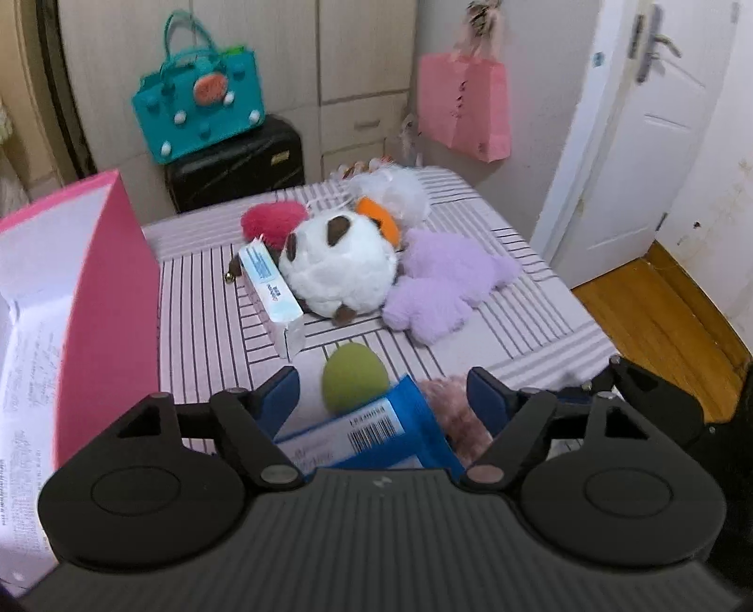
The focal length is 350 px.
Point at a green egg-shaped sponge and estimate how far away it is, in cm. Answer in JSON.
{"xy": [354, 377], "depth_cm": 19.3}
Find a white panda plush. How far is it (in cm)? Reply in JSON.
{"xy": [338, 264], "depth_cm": 22.1}
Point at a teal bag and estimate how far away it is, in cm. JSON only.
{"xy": [202, 98], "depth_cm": 60.6}
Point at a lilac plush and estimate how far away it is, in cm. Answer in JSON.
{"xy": [451, 275], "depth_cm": 25.2}
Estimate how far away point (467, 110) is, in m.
0.818
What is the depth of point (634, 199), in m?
0.923
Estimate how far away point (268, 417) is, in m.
0.114
